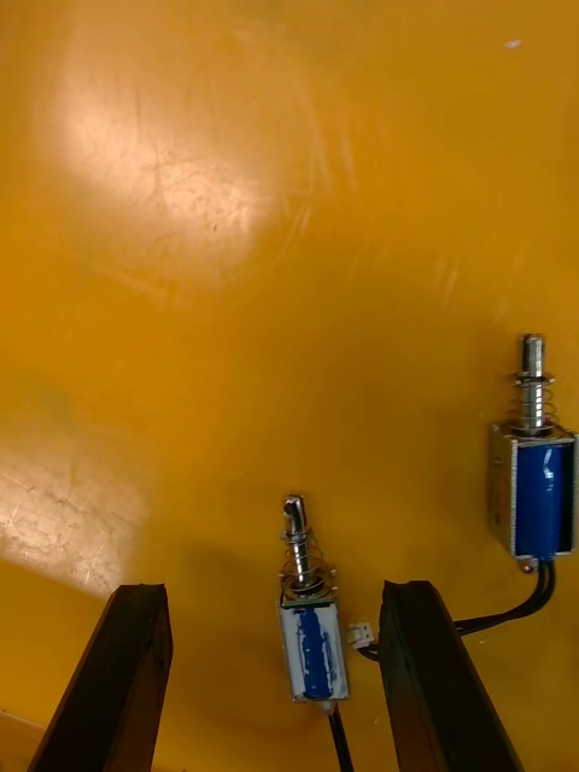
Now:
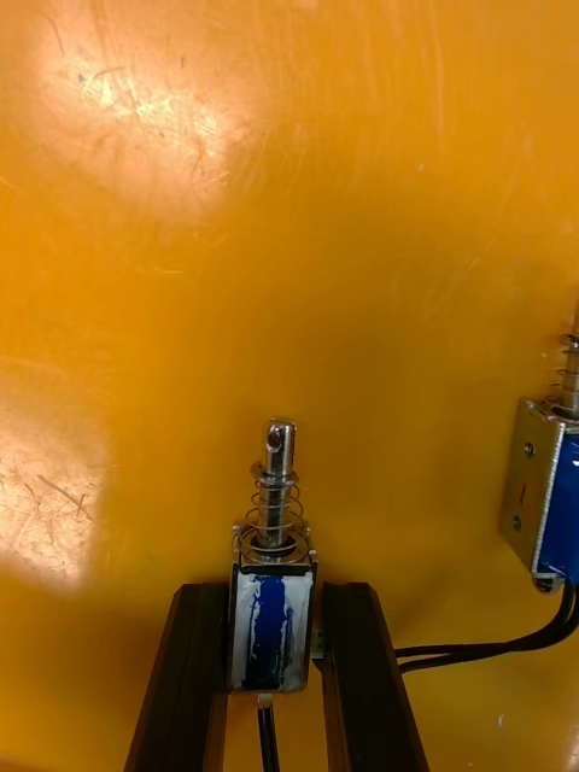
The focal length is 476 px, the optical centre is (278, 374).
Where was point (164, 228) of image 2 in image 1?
[204, 334]
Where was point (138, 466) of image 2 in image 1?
[184, 503]
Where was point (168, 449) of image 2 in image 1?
[206, 490]
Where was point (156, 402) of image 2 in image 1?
[198, 455]
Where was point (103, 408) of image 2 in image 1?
[159, 460]
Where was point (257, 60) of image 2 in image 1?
[266, 224]
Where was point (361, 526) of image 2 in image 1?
[353, 548]
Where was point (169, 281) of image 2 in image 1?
[207, 370]
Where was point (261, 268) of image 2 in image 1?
[272, 360]
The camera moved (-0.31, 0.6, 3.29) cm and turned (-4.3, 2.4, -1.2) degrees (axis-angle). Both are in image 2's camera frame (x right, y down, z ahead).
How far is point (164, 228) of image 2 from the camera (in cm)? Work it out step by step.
In image 1: (204, 334)
Lens distortion: small
With the camera's turn undone = (204, 334) rotated by (4.3, -2.4, 1.2) degrees = (184, 296)
Parallax in y = 296 - 228 = 68 px
Pixels from centre = 296 - 374 = -78 px
Depth = (focal length * move down - pixels from centre * move ahead) / parallax = (476 * 0.6 - (-78) * 3.29) / 68 = (285.6 - (-256.62)) / 68 = 542.22 / 68 = 8.0 cm
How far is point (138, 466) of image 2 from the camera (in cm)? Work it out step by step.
In image 1: (184, 503)
Lens distortion: small
With the camera's turn undone = (184, 503) rotated by (4.3, -2.4, 1.2) degrees = (163, 464)
Parallax in x = 163 - 138 = 25 px
Pixels from centre = 163 - 278 = -115 px
Depth = (focal length * move right - pixels from centre * move ahead) / parallax = (476 * (-0.31) - (-115) * 3.29) / 25 = (-147.56 - (-378.35)) / 25 = 230.79 / 25 = 9.2 cm
